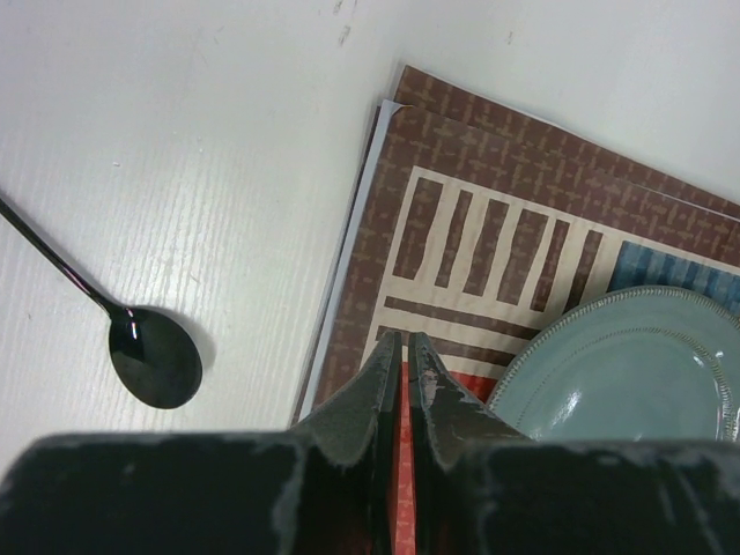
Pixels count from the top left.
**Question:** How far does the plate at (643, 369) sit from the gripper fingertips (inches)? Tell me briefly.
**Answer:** The separation between the fingertips and the plate at (643, 369) measures 9.1 in.

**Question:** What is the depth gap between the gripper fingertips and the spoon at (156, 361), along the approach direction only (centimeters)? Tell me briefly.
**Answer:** The axial distance from the jaws to the spoon at (156, 361) is 4.4 cm.

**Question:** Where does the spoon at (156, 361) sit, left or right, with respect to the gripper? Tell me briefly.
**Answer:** The side of the gripper that the spoon at (156, 361) is on is the left.

